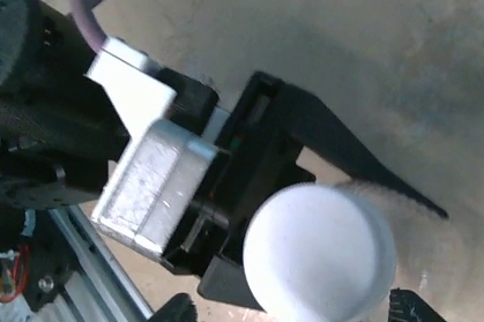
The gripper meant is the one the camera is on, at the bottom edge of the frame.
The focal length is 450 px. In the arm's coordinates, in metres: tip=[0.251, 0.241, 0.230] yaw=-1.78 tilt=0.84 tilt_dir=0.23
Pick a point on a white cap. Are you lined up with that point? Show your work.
White cap: pixel (318, 249)
Where the gripper would land, going straight down: (331, 309)
Gap right in the picture ≈ -0.003 m
Gap up in the picture ≈ 0.015 m
Picture right, in the arm's axes = (cos(yaw), sin(yaw)) = (cos(-1.78), sin(-1.78)) = (-0.208, -0.978)
Picture up, in the arm's axes = (-sin(yaw), cos(yaw)) = (0.978, -0.208)
Move = gap right · picture right + gap up · picture up = -0.003 · (-0.208, -0.978) + 0.015 · (0.978, -0.208) = (0.015, 0.000) m
Goal = tip + move = (0.251, 0.241) + (0.015, 0.000) = (0.266, 0.241) m
Length of the move = √(0.015² + 0.000²) = 0.015 m
Lined up (within 0.02 m)? 0.015 < 0.02, so yes
